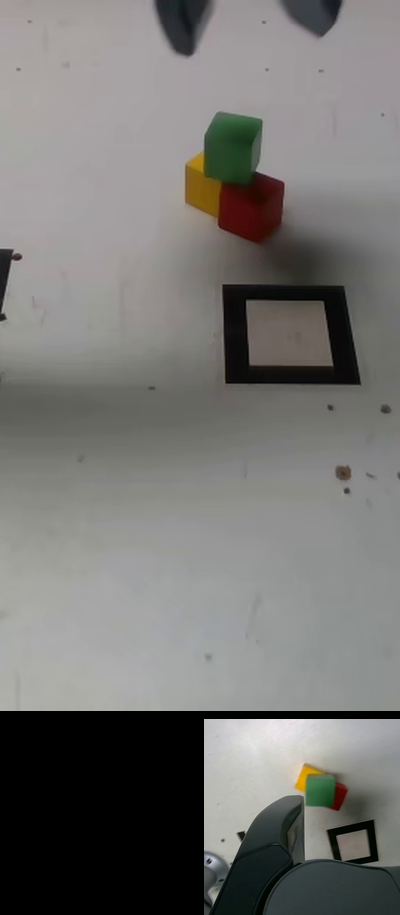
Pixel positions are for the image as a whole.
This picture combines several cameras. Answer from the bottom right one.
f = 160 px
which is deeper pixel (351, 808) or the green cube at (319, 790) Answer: pixel (351, 808)
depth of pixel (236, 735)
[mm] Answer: 267 millimetres
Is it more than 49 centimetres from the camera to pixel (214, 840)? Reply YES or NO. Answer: NO
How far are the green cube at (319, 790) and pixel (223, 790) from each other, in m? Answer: 0.199 metres
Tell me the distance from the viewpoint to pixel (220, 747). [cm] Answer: 27.7 centimetres
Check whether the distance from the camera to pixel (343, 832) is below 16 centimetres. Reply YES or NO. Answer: NO
